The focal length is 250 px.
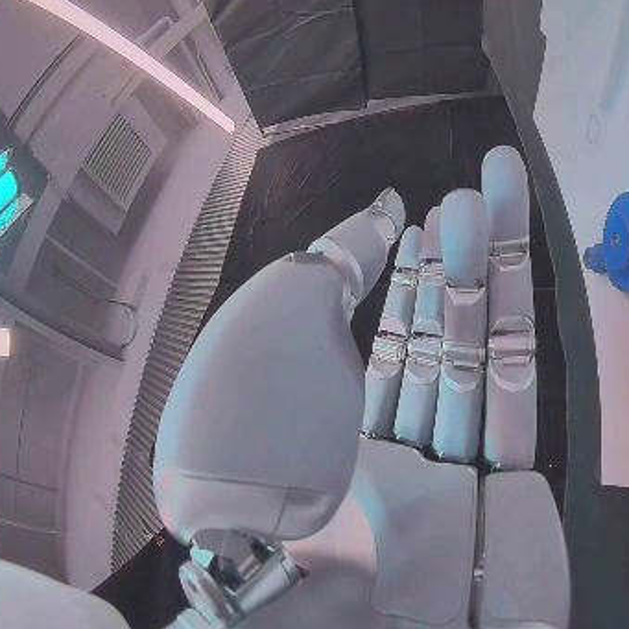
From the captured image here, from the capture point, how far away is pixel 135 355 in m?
1.406

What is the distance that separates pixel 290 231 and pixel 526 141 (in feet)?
3.074

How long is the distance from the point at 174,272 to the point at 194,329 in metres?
0.486

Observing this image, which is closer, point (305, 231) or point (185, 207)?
point (305, 231)

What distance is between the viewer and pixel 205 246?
1.403 meters

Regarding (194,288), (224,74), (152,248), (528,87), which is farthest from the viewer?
(224,74)

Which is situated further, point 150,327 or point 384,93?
point 150,327

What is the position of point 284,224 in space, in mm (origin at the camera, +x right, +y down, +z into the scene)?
(-139, -330, 1123)

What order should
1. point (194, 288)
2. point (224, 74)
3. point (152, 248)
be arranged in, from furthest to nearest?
1. point (224, 74)
2. point (152, 248)
3. point (194, 288)

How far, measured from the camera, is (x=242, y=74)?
1.082 meters

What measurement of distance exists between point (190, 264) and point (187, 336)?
390 millimetres

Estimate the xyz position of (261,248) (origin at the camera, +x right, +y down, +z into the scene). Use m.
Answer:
(-0.252, -0.245, 1.148)

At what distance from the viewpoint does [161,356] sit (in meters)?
1.282

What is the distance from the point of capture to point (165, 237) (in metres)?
1.636

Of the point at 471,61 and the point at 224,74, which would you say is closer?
the point at 471,61

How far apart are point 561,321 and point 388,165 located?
0.913 meters

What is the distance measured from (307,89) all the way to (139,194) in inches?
67.94

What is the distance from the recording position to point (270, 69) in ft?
3.418

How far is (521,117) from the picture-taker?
26.3cm

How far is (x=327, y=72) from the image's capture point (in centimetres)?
101.0

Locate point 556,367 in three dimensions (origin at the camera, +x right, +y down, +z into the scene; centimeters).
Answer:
(64.7, 13.1, 47.6)

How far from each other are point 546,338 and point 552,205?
500mm

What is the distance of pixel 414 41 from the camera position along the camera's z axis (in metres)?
0.790
